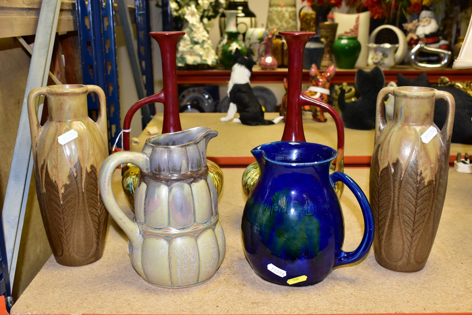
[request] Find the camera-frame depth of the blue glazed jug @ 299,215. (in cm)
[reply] The z-distance from the camera to the blue glazed jug @ 299,215 is 94.7cm.
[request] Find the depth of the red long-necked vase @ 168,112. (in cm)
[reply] The z-distance from the camera to the red long-necked vase @ 168,112 is 120.5cm.
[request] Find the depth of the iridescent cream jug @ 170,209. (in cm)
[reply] The z-distance from the camera to the iridescent cream jug @ 170,209 is 96.1cm.
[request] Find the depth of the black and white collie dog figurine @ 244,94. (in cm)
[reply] The z-distance from the camera to the black and white collie dog figurine @ 244,94 is 188.5cm.
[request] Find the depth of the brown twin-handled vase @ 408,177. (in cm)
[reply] The z-distance from the camera to the brown twin-handled vase @ 408,177 is 99.1cm.
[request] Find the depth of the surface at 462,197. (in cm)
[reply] The z-distance from the camera to the surface at 462,197 is 135.7cm.
